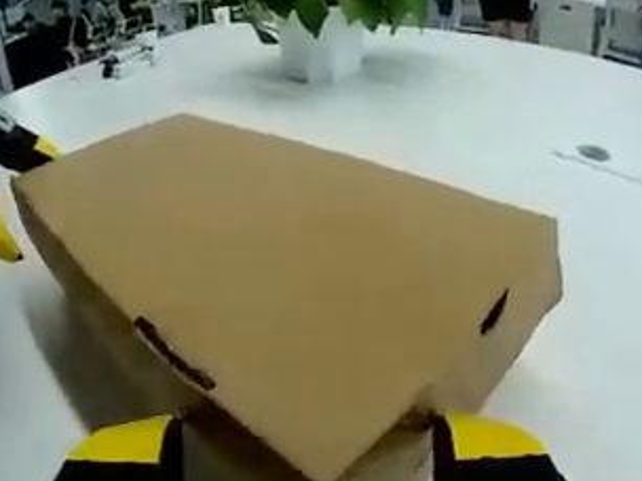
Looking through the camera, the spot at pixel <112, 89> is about 90.7 cm away.
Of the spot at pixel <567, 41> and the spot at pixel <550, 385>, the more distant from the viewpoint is the spot at pixel <567, 41>.
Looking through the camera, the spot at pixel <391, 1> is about 61.1 cm away.
